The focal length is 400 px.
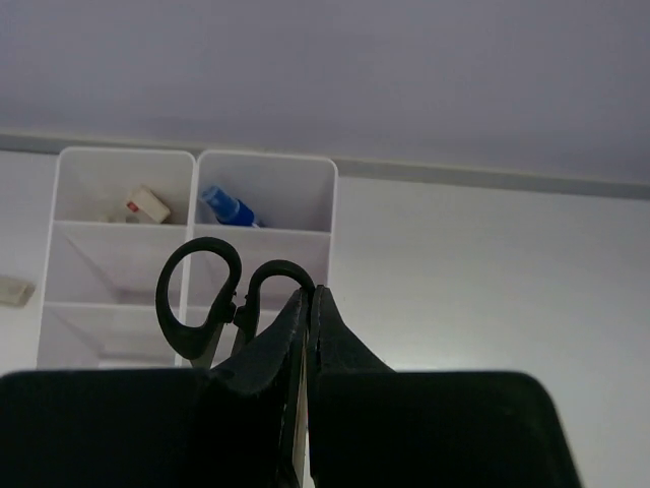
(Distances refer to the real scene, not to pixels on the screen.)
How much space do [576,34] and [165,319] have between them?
0.385 m

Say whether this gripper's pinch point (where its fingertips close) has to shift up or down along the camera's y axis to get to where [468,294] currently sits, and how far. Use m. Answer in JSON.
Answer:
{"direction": "down", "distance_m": 0.025}

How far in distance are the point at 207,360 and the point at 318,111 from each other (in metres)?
0.331

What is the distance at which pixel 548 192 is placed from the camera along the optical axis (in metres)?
0.439

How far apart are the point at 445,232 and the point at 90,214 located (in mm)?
319

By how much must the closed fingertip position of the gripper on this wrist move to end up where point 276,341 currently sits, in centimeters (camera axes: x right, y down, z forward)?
(-0.7, 0.3, -5.5)

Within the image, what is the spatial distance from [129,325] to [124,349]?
1.93 inches

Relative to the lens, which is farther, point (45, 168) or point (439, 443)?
point (45, 168)

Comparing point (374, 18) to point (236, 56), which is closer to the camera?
point (374, 18)

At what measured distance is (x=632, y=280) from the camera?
38.4 cm

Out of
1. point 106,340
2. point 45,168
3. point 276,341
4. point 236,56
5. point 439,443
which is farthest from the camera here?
point 45,168

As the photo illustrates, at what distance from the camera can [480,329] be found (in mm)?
354

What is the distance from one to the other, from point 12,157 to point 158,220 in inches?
10.69

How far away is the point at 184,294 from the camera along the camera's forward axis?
0.262 m

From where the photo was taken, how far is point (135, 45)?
1.212 ft

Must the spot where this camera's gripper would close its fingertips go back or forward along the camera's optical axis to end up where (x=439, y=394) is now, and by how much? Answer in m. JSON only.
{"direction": "back", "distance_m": 0.117}

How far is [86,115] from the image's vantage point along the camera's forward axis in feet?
1.479

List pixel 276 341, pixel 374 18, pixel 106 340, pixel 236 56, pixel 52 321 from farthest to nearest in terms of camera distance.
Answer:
pixel 236 56 → pixel 374 18 → pixel 106 340 → pixel 52 321 → pixel 276 341

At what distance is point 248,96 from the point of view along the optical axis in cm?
41.2

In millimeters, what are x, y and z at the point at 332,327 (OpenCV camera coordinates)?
(1, 21, 103)

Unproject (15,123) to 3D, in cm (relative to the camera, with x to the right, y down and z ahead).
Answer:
(-36.8, -14.6, 47.0)

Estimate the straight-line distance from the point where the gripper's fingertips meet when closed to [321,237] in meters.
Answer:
0.124

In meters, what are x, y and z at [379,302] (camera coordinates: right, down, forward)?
(0.048, 0.050, 0.365)

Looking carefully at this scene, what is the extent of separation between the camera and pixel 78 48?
376 millimetres

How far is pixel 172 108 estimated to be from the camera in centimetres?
43.3

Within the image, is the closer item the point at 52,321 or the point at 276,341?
the point at 276,341

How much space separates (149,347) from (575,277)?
1.278ft
